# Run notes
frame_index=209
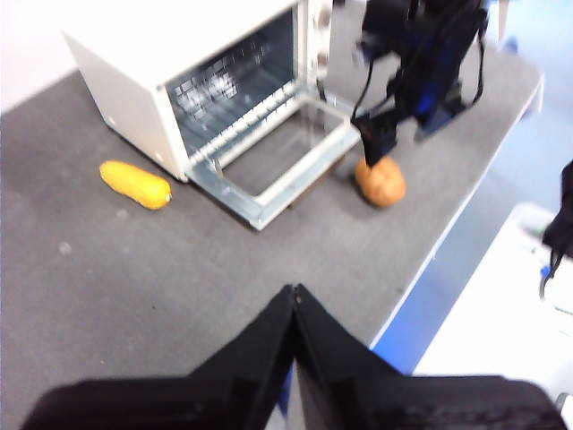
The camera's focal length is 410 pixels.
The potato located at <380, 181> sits 603 mm from the camera.
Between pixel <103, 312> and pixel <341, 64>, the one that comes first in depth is pixel <103, 312>.
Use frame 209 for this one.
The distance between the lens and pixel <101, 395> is 55 mm.
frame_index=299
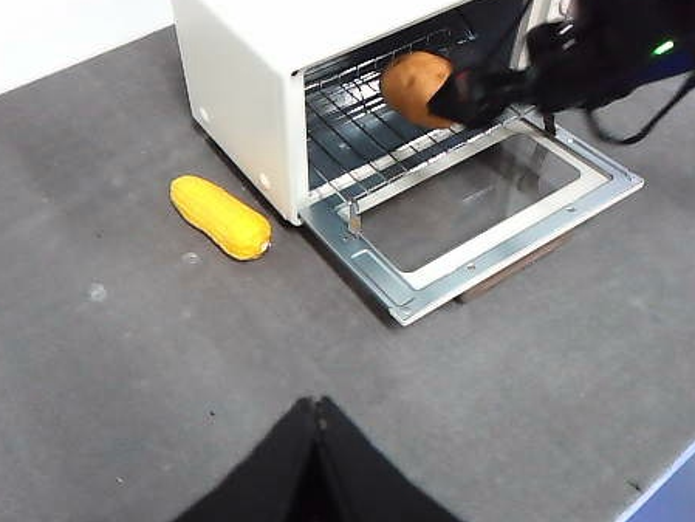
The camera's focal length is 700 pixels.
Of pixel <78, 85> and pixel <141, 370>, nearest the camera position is pixel <141, 370>.
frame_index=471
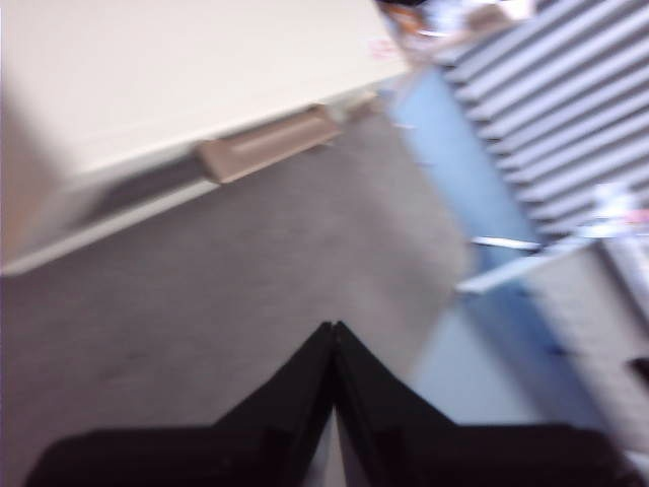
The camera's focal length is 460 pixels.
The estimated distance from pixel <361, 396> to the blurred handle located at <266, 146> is 234 mm.
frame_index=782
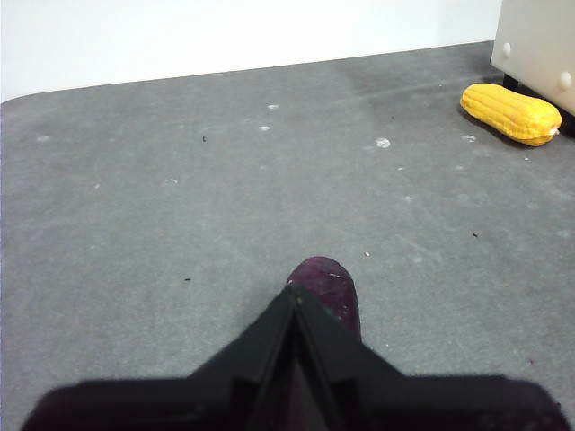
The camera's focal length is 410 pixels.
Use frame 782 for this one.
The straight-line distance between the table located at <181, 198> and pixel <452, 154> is 274 mm.
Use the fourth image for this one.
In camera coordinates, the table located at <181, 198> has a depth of 385 mm.
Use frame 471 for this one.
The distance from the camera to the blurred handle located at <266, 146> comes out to 298 mm.
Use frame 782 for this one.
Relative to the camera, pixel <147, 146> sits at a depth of 482 mm.
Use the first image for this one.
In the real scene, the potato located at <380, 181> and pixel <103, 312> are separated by 422 mm, point to point.
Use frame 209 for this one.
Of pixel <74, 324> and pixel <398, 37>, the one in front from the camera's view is pixel <398, 37>.
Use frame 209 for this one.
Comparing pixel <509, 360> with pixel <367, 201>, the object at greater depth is pixel <367, 201>.
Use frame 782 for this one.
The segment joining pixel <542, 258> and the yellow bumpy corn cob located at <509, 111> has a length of 192 mm.
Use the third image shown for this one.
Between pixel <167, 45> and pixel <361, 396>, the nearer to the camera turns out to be pixel <361, 396>.
